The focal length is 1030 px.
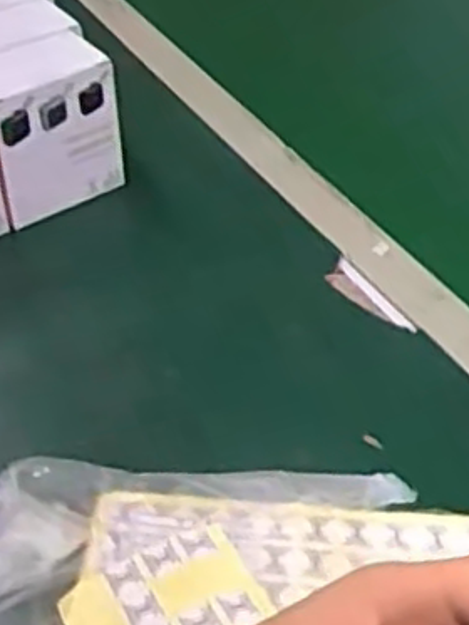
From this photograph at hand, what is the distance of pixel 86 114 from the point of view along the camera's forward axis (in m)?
0.765

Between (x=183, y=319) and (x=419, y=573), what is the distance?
473 mm

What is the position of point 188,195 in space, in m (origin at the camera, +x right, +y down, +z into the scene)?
(-0.036, -0.092, 0.802)

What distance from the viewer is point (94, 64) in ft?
2.462

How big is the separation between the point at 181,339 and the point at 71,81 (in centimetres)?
20.9

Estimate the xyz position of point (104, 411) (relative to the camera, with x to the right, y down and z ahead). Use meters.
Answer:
(-0.082, 0.062, 0.657)

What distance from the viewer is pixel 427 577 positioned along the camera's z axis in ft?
0.804

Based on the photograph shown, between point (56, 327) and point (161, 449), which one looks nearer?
point (161, 449)

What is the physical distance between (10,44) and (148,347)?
0.890 feet

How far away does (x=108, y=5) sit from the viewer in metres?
1.060

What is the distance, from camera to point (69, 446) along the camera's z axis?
0.640m

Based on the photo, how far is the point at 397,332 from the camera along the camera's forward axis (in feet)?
2.283

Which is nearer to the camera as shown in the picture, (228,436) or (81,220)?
(228,436)

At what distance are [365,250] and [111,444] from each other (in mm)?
247

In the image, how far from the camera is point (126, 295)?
0.726 meters

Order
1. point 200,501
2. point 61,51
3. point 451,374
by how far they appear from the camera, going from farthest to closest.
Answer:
point 61,51
point 451,374
point 200,501

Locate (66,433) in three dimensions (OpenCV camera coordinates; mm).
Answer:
(-104, 74, 646)

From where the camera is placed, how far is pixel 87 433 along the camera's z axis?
648mm

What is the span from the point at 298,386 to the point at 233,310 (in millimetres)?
78

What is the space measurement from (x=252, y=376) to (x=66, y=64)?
10.63 inches

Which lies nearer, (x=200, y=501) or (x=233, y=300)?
(x=200, y=501)

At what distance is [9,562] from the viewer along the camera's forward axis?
1.806 ft

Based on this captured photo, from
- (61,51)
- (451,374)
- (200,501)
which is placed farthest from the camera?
(61,51)
